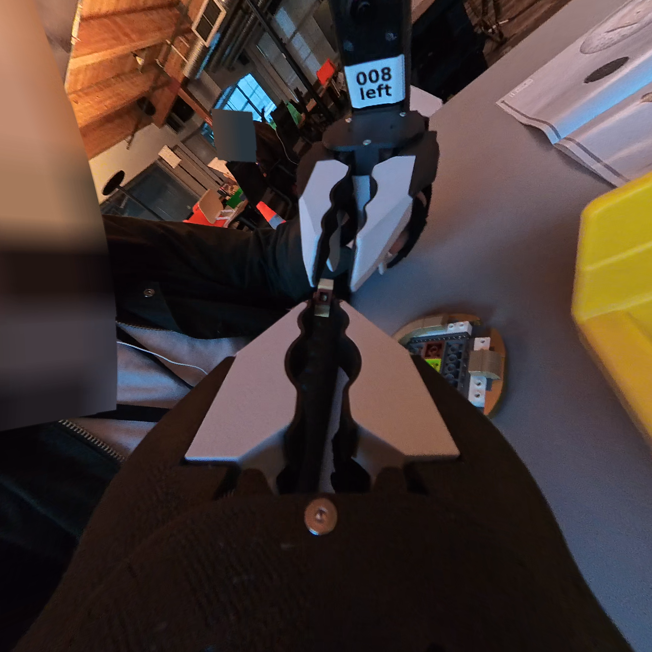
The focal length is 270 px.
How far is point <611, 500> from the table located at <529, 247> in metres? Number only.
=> 0.179
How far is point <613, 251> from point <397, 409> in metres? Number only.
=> 0.106
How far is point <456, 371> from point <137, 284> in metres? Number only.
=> 0.356
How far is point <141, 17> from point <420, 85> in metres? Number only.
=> 5.378
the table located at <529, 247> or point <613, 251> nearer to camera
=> point <613, 251>
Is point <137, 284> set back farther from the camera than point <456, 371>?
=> Yep.
